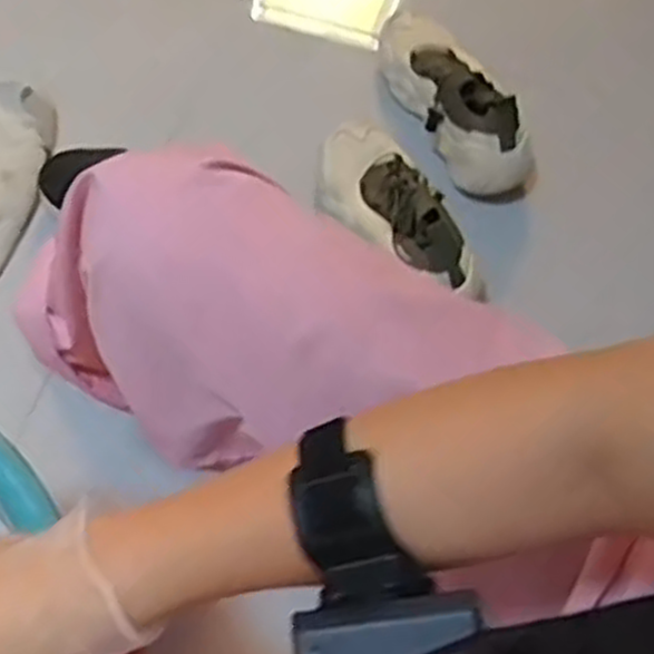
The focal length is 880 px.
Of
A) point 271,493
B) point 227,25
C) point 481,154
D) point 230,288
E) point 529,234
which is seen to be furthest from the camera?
point 227,25

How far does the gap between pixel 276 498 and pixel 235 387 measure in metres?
0.13

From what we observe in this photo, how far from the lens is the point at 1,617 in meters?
0.35

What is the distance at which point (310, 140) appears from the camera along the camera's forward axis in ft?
5.77

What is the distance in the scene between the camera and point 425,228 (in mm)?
893

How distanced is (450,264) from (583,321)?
0.57 m

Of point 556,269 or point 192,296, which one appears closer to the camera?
point 192,296

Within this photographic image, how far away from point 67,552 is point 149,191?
172 millimetres

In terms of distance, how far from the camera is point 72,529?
36.9cm

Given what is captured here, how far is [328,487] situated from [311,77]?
4.862 ft

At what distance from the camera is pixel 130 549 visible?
1.147ft

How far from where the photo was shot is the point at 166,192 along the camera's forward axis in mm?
430

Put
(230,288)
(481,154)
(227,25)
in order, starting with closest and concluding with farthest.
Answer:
(230,288)
(481,154)
(227,25)

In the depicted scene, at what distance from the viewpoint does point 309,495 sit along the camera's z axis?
336mm

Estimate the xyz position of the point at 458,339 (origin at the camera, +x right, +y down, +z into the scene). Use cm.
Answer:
(6.7, 0.6, 45.5)

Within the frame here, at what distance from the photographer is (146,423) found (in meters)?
0.55

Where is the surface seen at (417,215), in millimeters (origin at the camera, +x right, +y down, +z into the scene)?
(93, -116, 909)

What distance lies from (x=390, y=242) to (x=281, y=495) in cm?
60.0

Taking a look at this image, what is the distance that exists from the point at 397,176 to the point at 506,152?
12.7 cm

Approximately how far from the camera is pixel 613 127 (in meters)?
1.61

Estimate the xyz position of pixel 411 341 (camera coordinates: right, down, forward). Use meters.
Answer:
(0.042, 0.007, 0.442)

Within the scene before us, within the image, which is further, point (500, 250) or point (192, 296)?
point (500, 250)

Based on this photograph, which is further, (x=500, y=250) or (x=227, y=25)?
(x=227, y=25)
